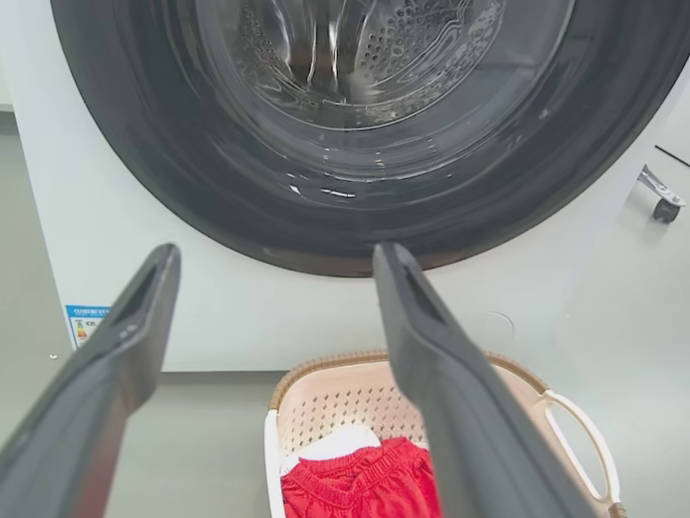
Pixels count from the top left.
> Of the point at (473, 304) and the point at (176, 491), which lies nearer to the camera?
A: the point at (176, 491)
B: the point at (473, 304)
A
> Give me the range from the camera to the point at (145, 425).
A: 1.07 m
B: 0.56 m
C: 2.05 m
B
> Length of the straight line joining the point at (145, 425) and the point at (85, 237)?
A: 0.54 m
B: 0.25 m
B
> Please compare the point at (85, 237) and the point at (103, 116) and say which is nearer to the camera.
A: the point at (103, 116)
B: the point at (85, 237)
A
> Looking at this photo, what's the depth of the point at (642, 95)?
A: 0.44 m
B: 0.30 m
A
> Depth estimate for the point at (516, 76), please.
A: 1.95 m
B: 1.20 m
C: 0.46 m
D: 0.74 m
C
